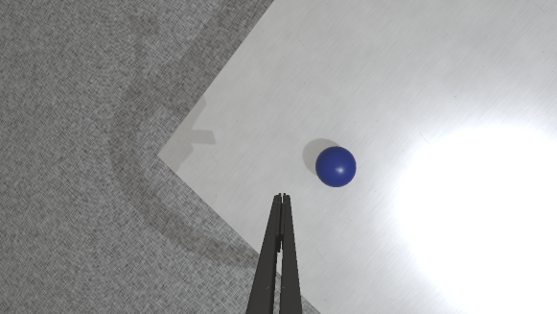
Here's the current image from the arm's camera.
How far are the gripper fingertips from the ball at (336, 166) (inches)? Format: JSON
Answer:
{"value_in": 8.5}
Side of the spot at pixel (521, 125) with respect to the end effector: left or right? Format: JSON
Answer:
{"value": "right"}
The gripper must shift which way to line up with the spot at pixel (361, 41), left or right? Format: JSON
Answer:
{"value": "right"}
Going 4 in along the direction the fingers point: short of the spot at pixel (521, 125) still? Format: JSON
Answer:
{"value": true}
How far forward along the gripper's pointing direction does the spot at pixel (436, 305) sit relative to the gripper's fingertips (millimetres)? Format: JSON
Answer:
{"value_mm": 50}
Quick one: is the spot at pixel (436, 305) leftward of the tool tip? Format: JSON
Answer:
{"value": false}
